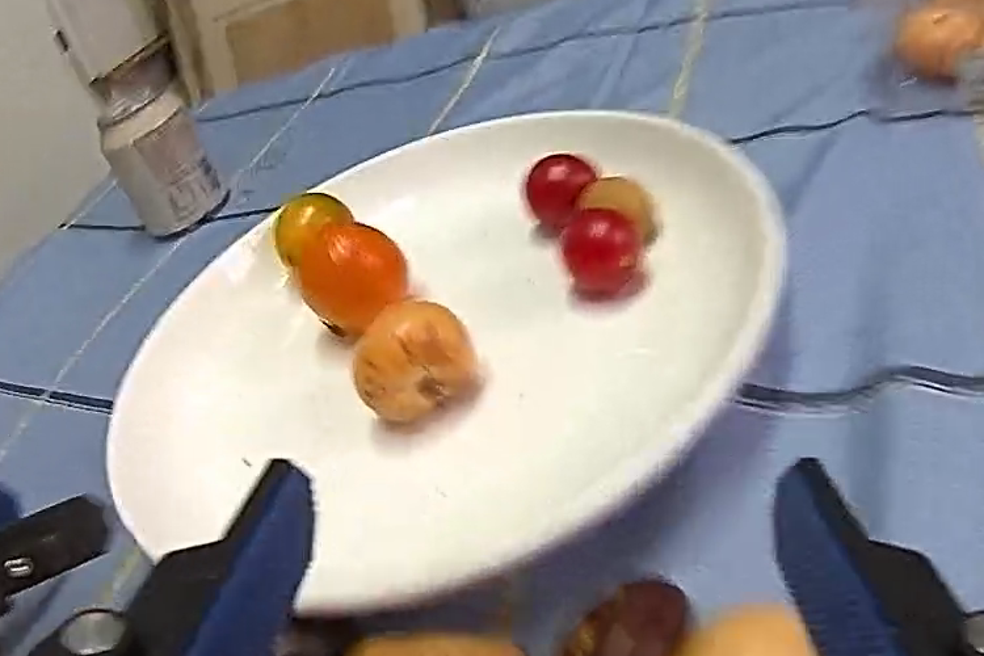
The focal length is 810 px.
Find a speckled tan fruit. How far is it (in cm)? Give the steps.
Position in the image: (413, 358)
Edge pixels: (356, 393), (468, 331)
Apparent span = sqrt((468 - 356)^2 + (393 - 331)^2) = 128 px
Real span: about 4.3 cm
Depth = focal length * real span / apparent span = 810 * 4.3 / 128 = 27.2 cm
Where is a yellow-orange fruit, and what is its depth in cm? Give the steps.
Position in the image: (308, 223)
Edge pixels: (275, 250), (336, 198)
Apparent span = sqrt((336 - 275)^2 + (250 - 198)^2) = 80 px
Real span: about 3.3 cm
Depth = focal length * real span / apparent span = 810 * 3.3 / 80 = 33.4 cm
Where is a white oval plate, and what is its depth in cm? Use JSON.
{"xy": [240, 404], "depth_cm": 31.0}
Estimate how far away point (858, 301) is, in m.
0.261
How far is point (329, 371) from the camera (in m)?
0.312
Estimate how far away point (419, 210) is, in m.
0.377
